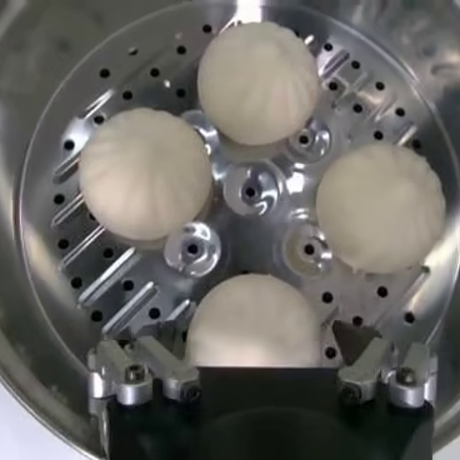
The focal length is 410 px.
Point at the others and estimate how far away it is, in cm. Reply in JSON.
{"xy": [145, 173], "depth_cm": 21.0}
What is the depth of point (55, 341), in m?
0.220
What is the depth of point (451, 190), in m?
0.258
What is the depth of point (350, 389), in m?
0.147
